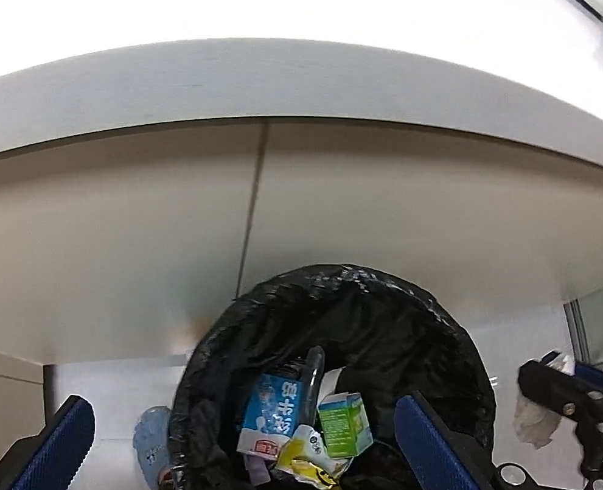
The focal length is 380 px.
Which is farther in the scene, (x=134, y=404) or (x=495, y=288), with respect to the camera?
(x=134, y=404)

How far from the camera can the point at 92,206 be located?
0.197 meters

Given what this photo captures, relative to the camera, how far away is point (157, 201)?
21.0cm

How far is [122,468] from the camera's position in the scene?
0.690 m

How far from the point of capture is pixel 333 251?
324mm

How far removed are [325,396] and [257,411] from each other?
3.76 inches

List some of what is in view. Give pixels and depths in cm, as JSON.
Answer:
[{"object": "black plastic bag", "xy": [366, 300], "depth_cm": 32.7}, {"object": "yellow crumpled wrapper", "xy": [313, 456], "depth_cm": 41.4}, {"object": "blue-and-white drink carton", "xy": [268, 409], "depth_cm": 42.7}, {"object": "thick white tabletop", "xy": [184, 81], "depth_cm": 11.3}, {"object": "green-and-white small carton", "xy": [343, 420], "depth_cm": 43.5}]

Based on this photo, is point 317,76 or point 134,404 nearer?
point 317,76

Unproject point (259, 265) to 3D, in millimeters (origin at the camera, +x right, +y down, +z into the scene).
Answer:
(-37, 18, 331)

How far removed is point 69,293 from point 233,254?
17.0 centimetres

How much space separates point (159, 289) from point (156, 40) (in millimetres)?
288

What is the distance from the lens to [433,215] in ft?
0.948

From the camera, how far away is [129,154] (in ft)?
0.550

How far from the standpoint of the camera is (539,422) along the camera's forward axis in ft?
0.449

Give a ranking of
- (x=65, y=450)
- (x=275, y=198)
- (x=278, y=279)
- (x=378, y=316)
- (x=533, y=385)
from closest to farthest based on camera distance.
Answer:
(x=65, y=450) < (x=533, y=385) < (x=275, y=198) < (x=278, y=279) < (x=378, y=316)

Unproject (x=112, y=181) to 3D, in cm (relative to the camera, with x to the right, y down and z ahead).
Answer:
(-10.0, -3.7, 18.1)

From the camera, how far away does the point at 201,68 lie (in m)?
0.110

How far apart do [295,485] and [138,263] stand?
1.061 ft
